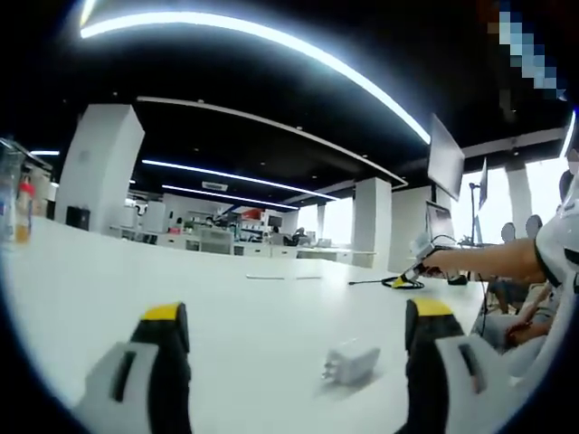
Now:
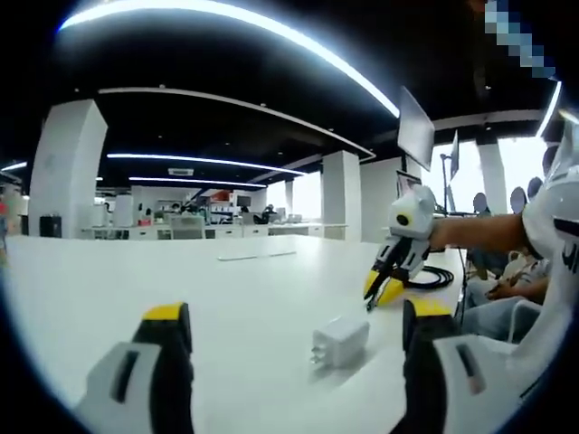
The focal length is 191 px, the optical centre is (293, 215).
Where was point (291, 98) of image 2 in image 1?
[326, 122]
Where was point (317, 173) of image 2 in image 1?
[350, 198]
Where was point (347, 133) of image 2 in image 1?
[380, 159]
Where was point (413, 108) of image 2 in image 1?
[443, 135]
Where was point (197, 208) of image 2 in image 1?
[228, 223]
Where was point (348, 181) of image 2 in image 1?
[380, 208]
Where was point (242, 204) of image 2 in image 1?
[273, 224]
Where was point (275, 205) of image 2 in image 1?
[306, 228]
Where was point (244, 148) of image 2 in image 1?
[278, 169]
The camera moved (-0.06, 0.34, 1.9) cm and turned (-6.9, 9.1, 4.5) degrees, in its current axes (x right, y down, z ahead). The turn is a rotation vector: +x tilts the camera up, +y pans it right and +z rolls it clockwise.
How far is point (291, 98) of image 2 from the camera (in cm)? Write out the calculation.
Same point in image 1: (326, 122)
Lens distortion: too large to triangulate
Estimated depth ≈ 282.0 cm
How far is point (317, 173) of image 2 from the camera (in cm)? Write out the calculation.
Same point in image 1: (350, 198)
Lens distortion: small
With the camera's turn undone = (350, 198) rotated by (6.9, -9.1, -4.5) degrees = (317, 172)
Parallax in y = 172 - 173 = -1 px, too small to triangulate
Estimated depth ≈ 638.4 cm
